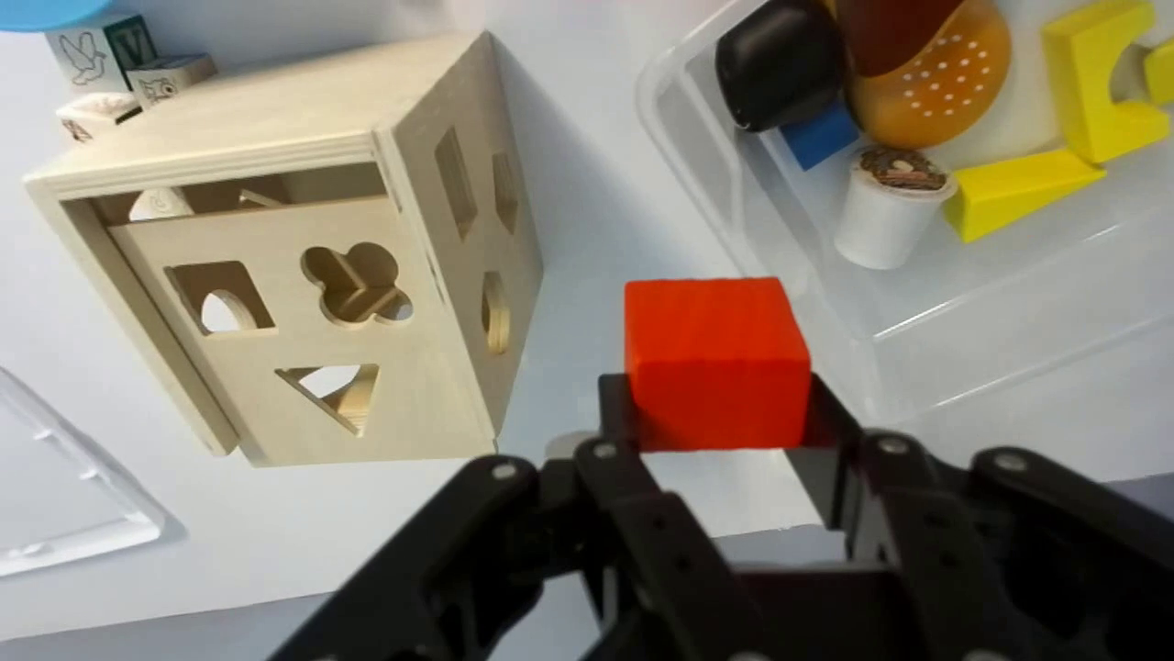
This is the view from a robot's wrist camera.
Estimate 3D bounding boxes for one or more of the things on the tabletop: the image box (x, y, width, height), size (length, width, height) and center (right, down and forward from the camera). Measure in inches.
- wooden shape sorter box: [27, 33, 514, 432]; [6.2, 5.5, 5.6]; [-4.2, -1.6, 12.7] in

